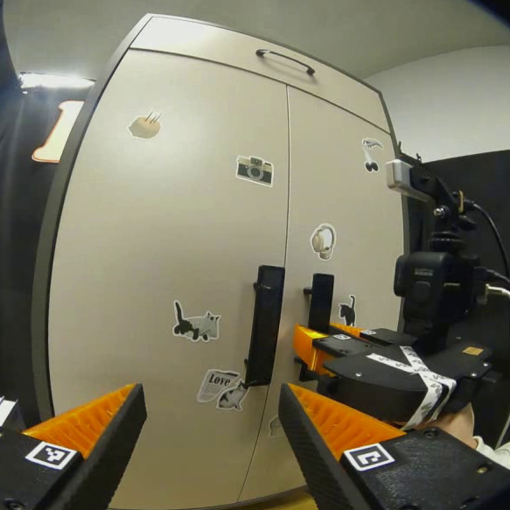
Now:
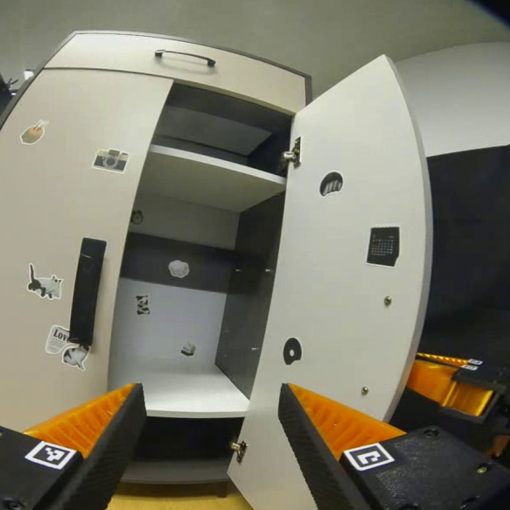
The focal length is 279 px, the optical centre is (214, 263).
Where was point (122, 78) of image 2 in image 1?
[232, 74]
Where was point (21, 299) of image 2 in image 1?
[166, 344]
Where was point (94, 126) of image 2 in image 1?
[219, 126]
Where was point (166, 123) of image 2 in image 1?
hidden
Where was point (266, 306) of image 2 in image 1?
hidden
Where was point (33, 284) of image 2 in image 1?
[182, 326]
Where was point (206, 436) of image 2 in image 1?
hidden
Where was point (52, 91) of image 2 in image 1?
[155, 77]
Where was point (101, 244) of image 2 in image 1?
[280, 272]
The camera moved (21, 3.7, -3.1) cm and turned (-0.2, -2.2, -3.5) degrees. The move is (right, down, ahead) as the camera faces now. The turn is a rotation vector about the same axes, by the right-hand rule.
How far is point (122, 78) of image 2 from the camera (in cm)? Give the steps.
Match in image 1: (232, 74)
Lens distortion: too large to triangulate
Depth ≈ 34.5 cm
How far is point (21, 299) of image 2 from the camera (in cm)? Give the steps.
Match in image 1: (166, 344)
Lens distortion: too large to triangulate
Depth ≈ 30.6 cm
